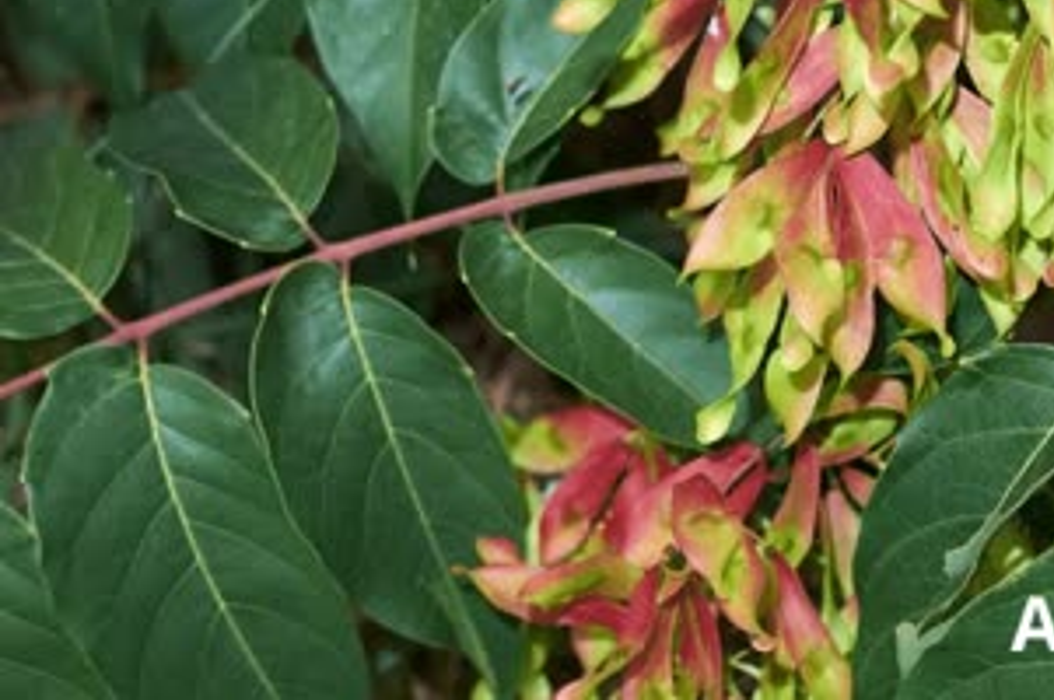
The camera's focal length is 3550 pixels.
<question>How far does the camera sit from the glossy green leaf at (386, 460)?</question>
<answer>About 85.3 cm</answer>
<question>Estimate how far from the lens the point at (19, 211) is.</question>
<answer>About 89.8 cm</answer>
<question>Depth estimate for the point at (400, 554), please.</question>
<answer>About 85.4 cm</answer>
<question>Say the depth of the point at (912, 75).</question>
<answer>About 78.9 cm</answer>
